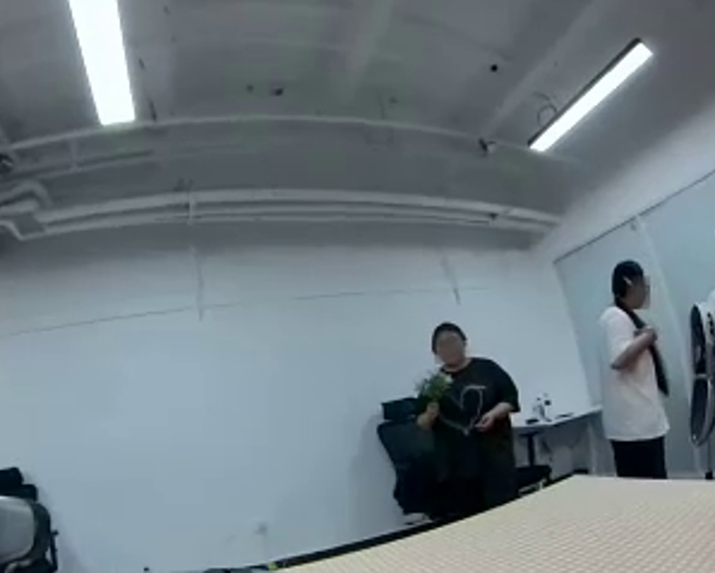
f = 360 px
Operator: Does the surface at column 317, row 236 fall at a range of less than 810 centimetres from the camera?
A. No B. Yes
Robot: B. Yes
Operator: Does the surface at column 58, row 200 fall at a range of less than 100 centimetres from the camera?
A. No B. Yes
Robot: A. No
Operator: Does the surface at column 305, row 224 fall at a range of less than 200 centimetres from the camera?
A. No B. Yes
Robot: A. No
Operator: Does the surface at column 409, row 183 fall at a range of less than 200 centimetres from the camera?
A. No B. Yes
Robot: A. No
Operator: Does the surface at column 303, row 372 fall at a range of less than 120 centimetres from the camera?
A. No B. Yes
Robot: A. No
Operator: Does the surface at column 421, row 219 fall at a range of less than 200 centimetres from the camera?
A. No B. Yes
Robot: A. No
